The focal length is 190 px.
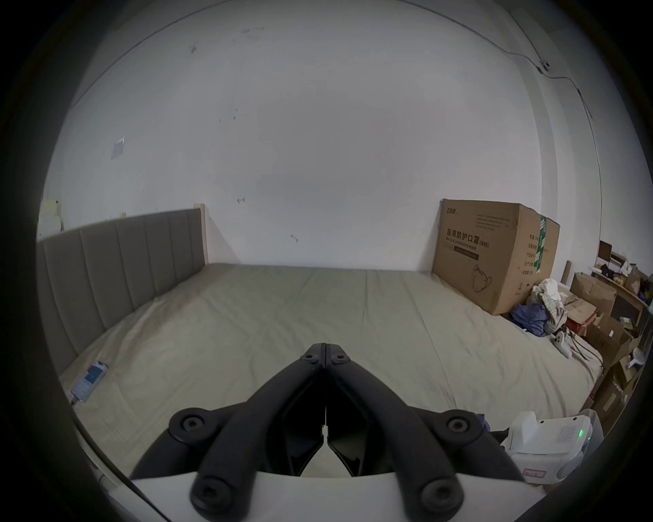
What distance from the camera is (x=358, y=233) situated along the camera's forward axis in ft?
3.706

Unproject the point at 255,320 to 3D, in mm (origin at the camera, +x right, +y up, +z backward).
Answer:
(-230, -188, -575)

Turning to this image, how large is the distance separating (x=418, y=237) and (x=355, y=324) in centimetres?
83.3

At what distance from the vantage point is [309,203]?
106.9 centimetres

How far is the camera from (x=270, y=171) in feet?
3.295

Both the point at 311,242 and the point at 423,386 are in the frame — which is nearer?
the point at 423,386

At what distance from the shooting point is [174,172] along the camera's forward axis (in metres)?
0.942

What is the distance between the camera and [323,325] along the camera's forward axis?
0.580 m

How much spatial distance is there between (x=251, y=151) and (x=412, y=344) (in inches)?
48.09

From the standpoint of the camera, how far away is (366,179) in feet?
3.408

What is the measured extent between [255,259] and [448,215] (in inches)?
48.64

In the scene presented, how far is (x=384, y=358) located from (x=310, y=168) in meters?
0.992

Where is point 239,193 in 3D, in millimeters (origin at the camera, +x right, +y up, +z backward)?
(-518, 407, -1029)

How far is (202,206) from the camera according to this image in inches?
39.91

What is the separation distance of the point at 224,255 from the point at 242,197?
0.388 metres

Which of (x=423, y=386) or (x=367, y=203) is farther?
(x=367, y=203)

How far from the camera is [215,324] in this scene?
1.710 feet

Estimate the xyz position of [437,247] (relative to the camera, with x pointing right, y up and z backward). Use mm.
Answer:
(739, 96, -1158)

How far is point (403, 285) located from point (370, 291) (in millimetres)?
205

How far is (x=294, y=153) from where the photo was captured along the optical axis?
0.980 metres

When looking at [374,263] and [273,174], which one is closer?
[273,174]
